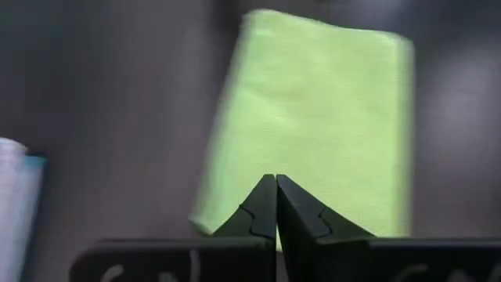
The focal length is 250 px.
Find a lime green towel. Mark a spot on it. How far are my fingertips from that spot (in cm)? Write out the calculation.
Where the fingertips would meet: at (276, 187), depth ≈ 11.0 cm
Lime green towel: at (314, 121), depth ≈ 21.4 cm
Ahead = object depth - fingertip depth = 21.4 - 11.0 = 10.4 cm
Right of the fingertips ≈ 4.2 cm
Down from the fingertips ≈ -3.8 cm
Total distance = sqrt(ahead^2 + right^2 + down^2) = sqrt(10.4^2 + 4.2^2 + (-3.8)^2) = 11.8 cm
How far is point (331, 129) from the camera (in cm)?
21.4
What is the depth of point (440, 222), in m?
0.204
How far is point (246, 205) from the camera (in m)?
0.076
